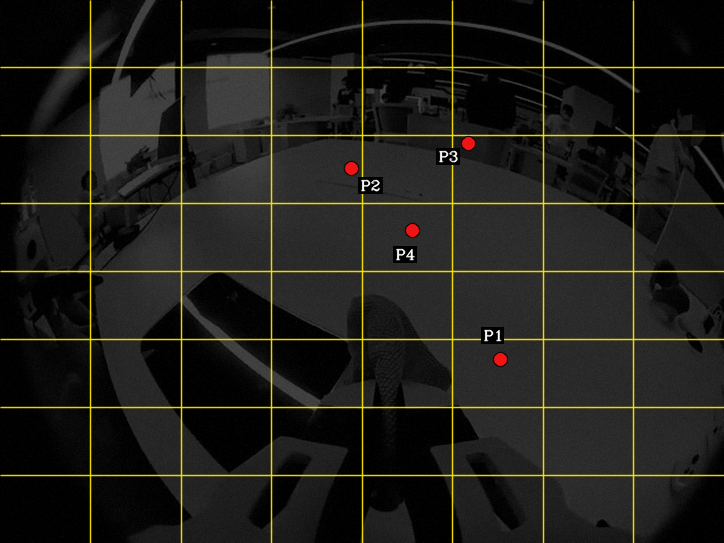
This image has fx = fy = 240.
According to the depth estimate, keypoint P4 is 36.6 cm from the camera.
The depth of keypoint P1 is 19.2 cm.
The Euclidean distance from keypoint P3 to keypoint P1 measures 119.6 cm.
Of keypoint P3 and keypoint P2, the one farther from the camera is keypoint P3.
